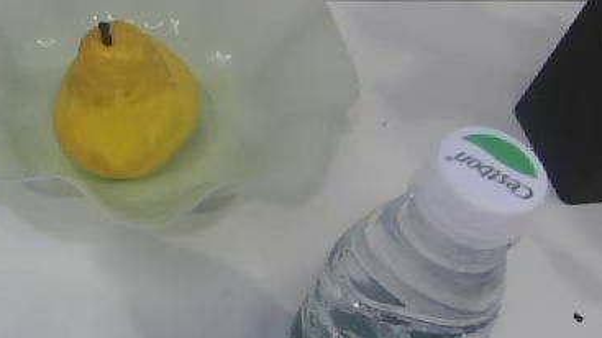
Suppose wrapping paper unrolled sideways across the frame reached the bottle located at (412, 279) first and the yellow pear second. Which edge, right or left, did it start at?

right

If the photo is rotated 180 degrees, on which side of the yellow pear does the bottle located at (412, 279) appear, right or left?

left

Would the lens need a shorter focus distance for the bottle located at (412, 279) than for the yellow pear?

yes

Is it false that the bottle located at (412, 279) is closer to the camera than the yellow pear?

no

